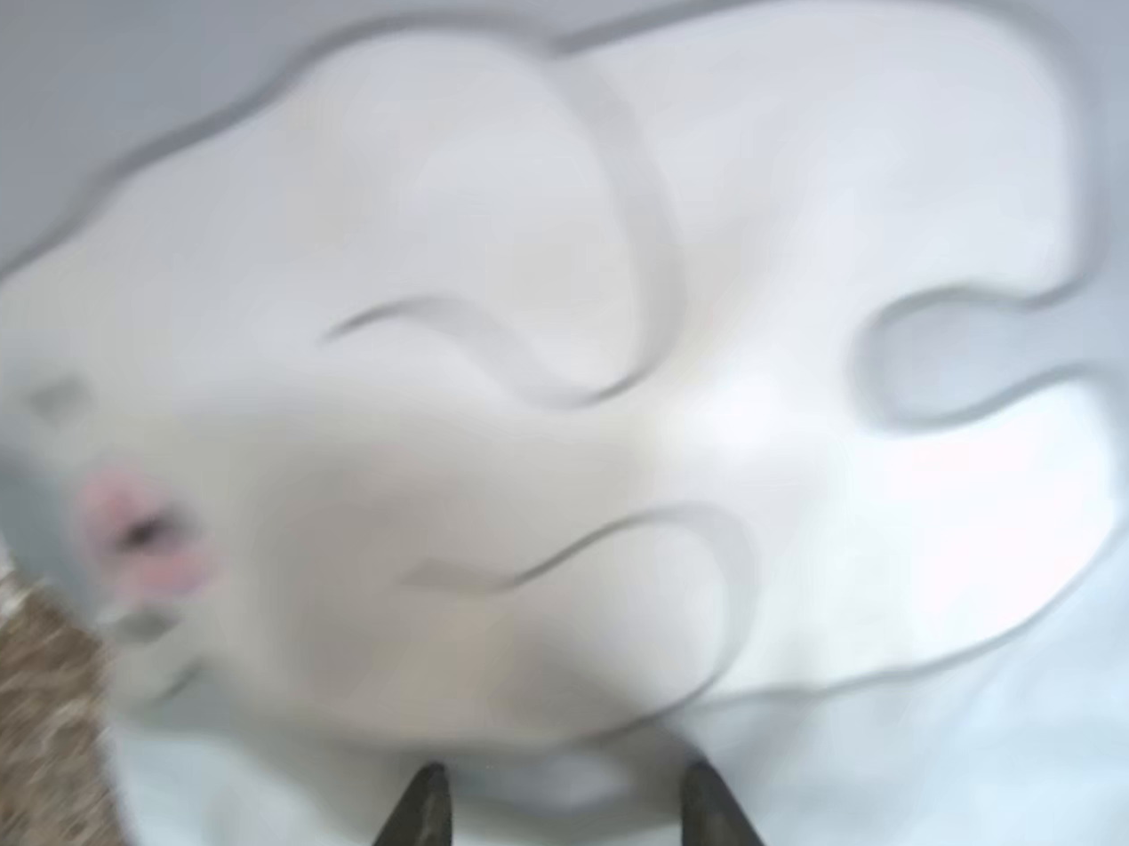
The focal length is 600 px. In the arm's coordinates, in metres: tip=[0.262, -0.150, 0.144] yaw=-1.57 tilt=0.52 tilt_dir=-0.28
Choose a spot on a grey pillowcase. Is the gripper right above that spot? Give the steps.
Grey pillowcase: pixel (640, 300)
Where the gripper would land: (559, 775)
Offset right in the picture: about 0.008 m
Offset up in the picture: about 0.072 m
Picture right, in the arm's axes = (cos(yaw), sin(yaw)) = (cos(-1.57), sin(-1.57)) = (0.001, -1.000)
Picture up, in the arm's axes = (-sin(yaw), cos(yaw)) = (1.000, 0.001)
Move = offset right * picture right + offset up * picture up = 0.008 * (0.001, -1.000) + 0.072 * (1.000, 0.001) = (0.072, -0.008) m
Goal = tip + move = (0.262, -0.150) + (0.072, -0.008) = (0.334, -0.158) m
Distance to move = sqrt(0.072^2 + (-0.008)^2) = 0.072 m
Lined up (within 0.02 m)? 0.072 >= 0.02, so no
